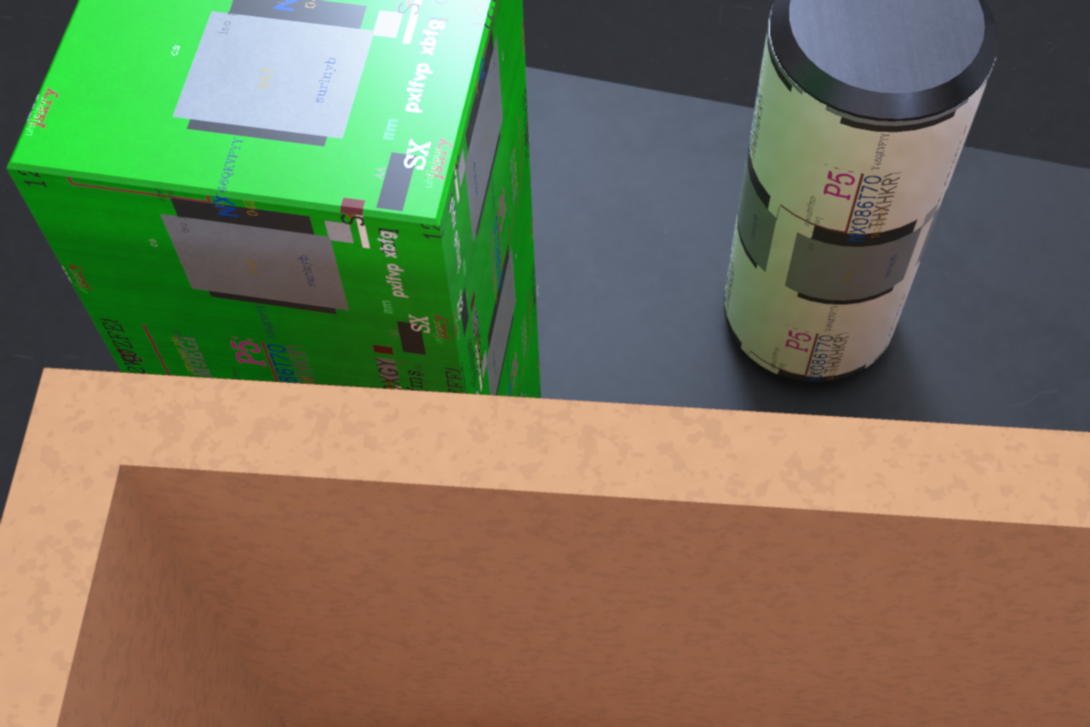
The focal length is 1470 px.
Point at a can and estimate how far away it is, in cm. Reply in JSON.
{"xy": [848, 174], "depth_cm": 35.2}
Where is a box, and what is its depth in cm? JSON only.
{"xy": [295, 190], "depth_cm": 23.0}
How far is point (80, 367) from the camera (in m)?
1.484
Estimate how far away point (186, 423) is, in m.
0.197
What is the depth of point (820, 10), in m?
0.343
